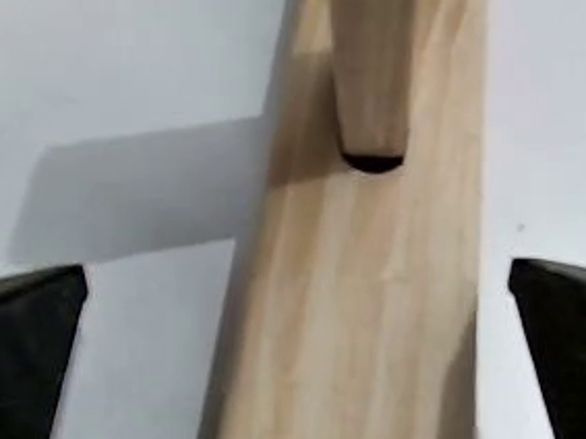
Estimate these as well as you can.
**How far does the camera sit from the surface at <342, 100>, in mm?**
The surface at <342, 100> sits about 94 millimeters away.

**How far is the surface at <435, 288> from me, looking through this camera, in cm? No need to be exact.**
9 centimeters, roughly.

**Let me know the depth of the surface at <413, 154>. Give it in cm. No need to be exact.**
About 11 centimeters from the camera.

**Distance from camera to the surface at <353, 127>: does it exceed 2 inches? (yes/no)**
yes

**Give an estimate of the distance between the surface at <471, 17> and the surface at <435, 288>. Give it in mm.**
Close to 56 millimeters.

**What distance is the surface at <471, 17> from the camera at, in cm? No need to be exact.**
It's 12 centimeters away.

